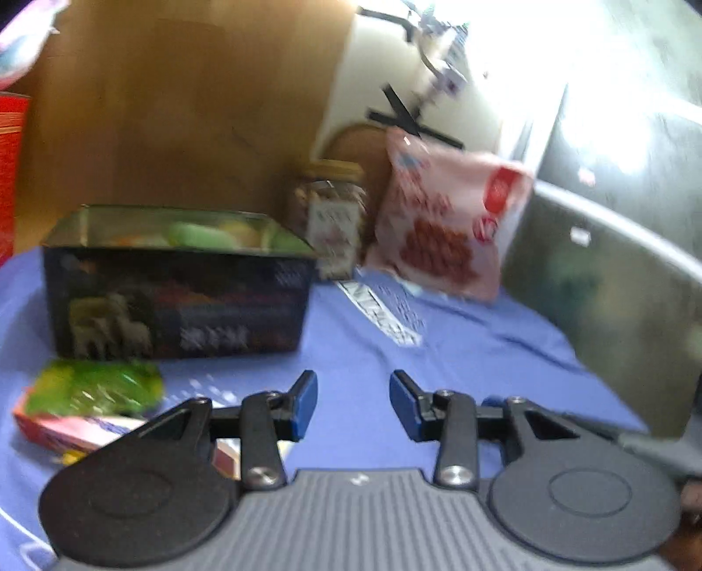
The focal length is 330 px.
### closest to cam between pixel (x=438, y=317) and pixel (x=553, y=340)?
pixel (x=438, y=317)

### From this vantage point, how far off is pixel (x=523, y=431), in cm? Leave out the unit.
7.4

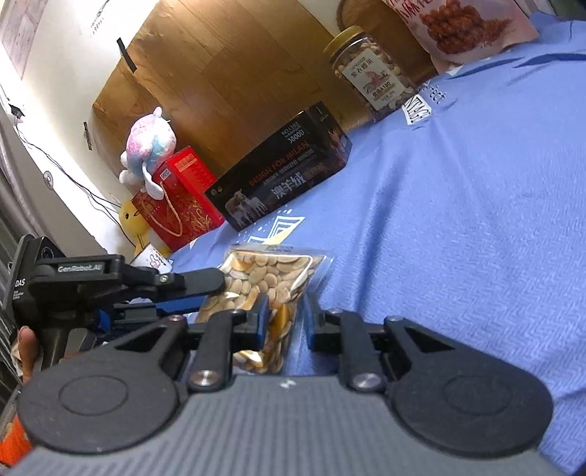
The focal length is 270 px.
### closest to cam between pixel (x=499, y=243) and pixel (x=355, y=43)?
pixel (x=499, y=243)

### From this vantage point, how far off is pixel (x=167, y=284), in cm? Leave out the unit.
15.3

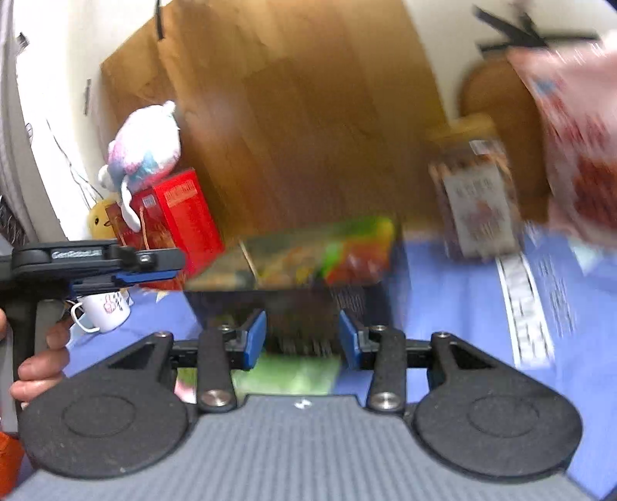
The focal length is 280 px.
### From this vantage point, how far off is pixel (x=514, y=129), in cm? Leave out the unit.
26.5

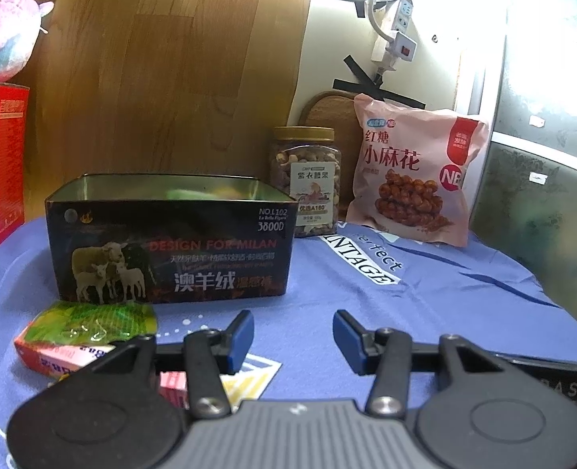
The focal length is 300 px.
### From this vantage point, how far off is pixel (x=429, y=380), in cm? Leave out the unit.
16.7

